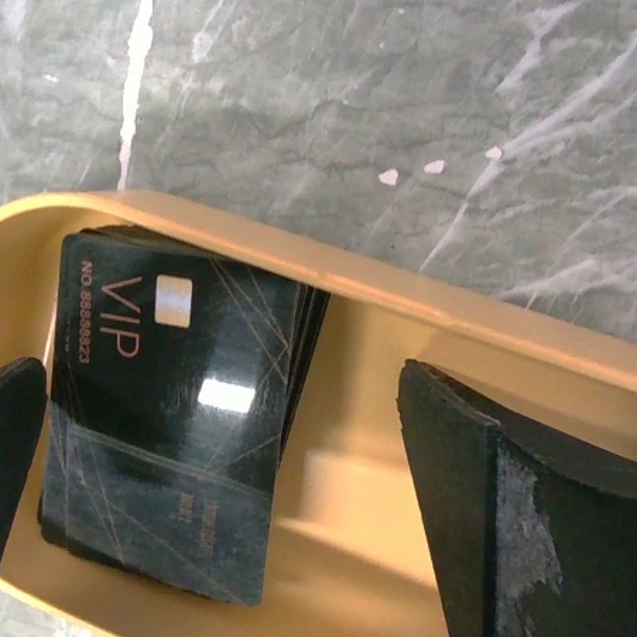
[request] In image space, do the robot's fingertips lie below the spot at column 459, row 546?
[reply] no
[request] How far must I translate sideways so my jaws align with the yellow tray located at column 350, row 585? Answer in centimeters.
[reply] 3.7 cm to the right
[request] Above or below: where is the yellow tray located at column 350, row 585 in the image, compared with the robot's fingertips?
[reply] below
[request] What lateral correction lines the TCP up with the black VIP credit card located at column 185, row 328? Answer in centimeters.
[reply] 0.7 cm to the left
